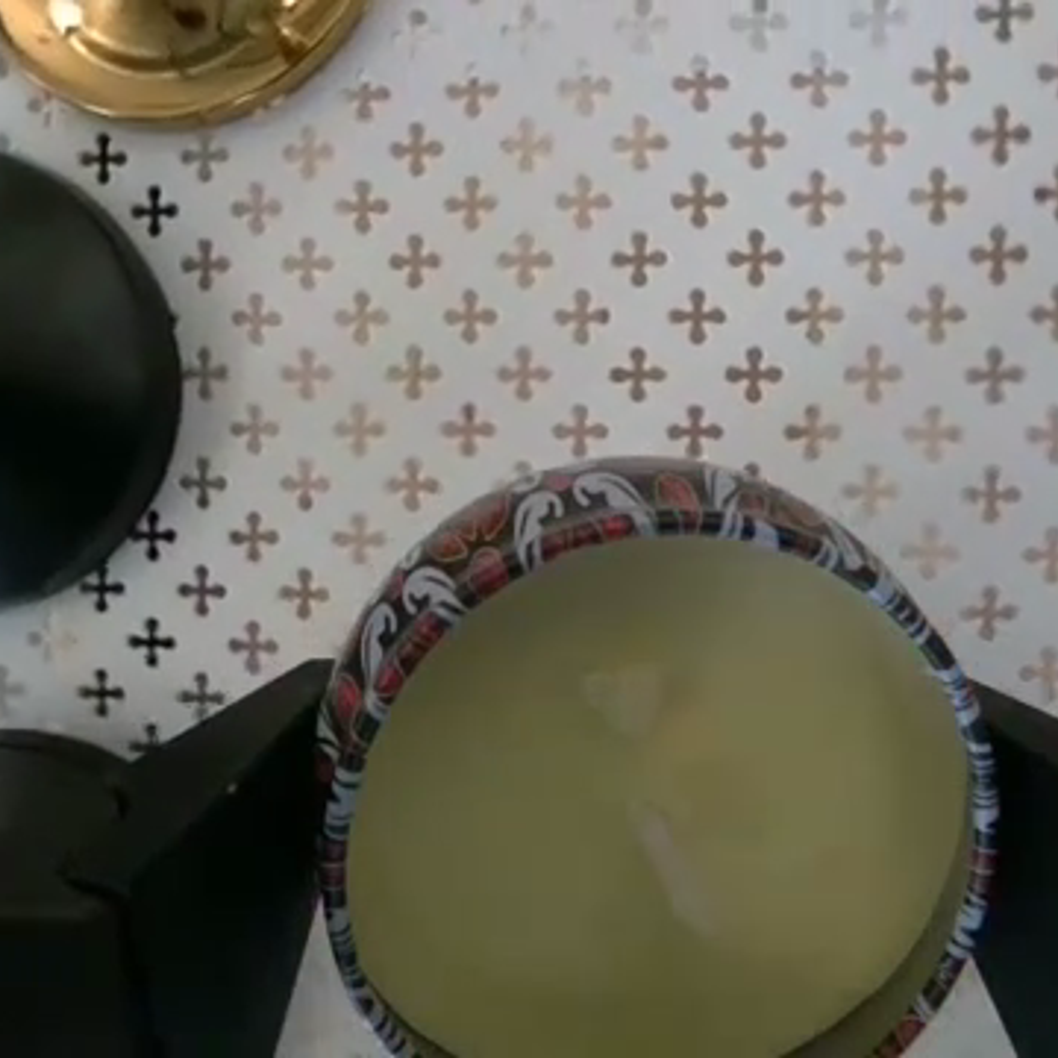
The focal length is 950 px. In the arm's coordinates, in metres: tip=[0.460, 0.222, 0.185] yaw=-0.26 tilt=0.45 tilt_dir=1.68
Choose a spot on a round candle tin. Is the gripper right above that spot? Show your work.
Round candle tin: pixel (650, 794)
Going straight down, the gripper lands at: (630, 704)
Error right in the picture: about 0.003 m
Error up in the picture: about -0.010 m
Picture right, in the arm's axes = (cos(yaw), sin(yaw)) = (cos(-0.26), sin(-0.26)) = (0.966, -0.257)
Picture up, in the arm's axes = (-sin(yaw), cos(yaw)) = (0.257, 0.966)
Move = error right * picture right + error up * picture up = 0.003 * (0.966, -0.257) + (-0.010) * (0.257, 0.966) = (0.000, -0.010) m
Target = tip + move = (0.460, 0.222) + (0.000, -0.010) = (0.460, 0.212) m
Distance to move = sqrt(0.000^2 + (-0.010)^2) = 0.010 m
Lined up (within 0.02 m)? 0.010 < 0.02, so yes
